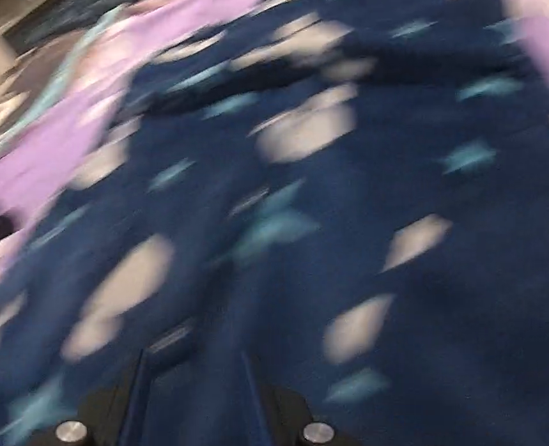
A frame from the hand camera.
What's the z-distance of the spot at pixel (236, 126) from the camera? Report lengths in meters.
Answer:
0.294
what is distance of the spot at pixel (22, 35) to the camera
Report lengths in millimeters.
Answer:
2479
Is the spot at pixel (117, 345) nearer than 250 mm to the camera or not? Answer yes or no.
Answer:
yes
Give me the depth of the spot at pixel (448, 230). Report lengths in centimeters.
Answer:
17.0
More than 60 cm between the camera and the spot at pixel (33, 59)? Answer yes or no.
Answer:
yes
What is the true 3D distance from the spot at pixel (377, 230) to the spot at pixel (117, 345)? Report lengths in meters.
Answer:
0.148
